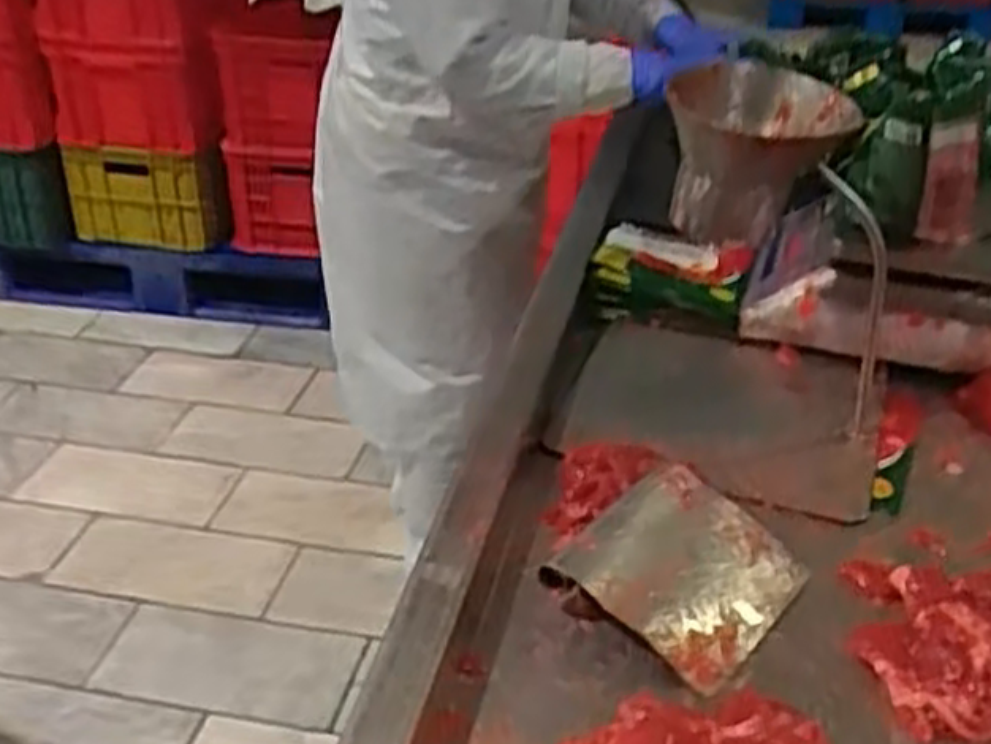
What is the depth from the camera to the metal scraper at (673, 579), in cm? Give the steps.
Edge pixels: (599, 513), (766, 634)
Real size across the view: about 13.4 cm
Size in pixels = sqrt((766 - 599)^2 + (634 - 513)^2) = 206 px
Focal length: about 1190 px
Distance from the camera = focal length * real size / size in pixels = 1190 * 13.4 / 206 = 77.4 cm
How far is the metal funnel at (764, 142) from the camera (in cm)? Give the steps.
Edge pixels: (673, 122), (864, 122)
Real size across the view: about 14.1 cm
Size in pixels = 864 - 673 = 191 px
Distance from the camera = focal length * real size / size in pixels = 1190 * 14.1 / 191 = 87.8 cm
